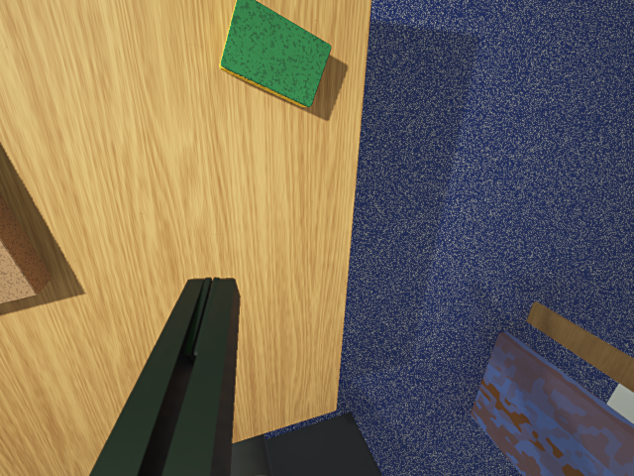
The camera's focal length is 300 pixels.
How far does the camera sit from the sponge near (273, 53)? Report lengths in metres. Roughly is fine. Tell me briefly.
Roughly 0.3 m.

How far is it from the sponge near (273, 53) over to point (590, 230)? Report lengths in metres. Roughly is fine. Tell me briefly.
approx 2.6 m

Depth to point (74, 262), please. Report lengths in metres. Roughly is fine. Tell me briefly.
0.3 m, roughly.

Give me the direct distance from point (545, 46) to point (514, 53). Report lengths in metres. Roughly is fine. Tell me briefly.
0.2 m

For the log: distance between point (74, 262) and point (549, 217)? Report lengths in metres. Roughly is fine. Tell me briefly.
Roughly 2.3 m.

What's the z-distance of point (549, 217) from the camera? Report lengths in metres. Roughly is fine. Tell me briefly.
Roughly 1.8 m.

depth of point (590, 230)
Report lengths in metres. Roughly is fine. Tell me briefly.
2.0 m or so.

